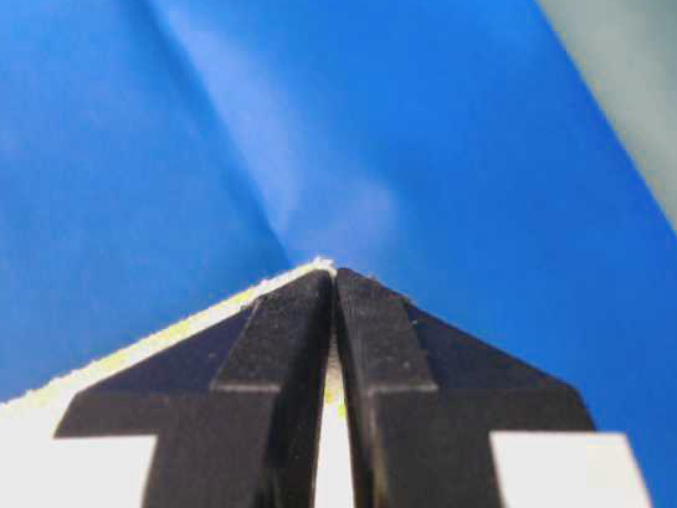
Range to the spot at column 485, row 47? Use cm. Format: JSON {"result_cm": 30.5}
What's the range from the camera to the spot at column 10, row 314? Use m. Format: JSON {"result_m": 0.270}
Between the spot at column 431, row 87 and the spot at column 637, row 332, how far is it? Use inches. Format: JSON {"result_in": 4.5}
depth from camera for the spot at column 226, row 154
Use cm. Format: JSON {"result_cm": 28.9}
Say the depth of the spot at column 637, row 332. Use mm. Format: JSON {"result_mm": 275}
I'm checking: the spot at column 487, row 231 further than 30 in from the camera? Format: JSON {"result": false}
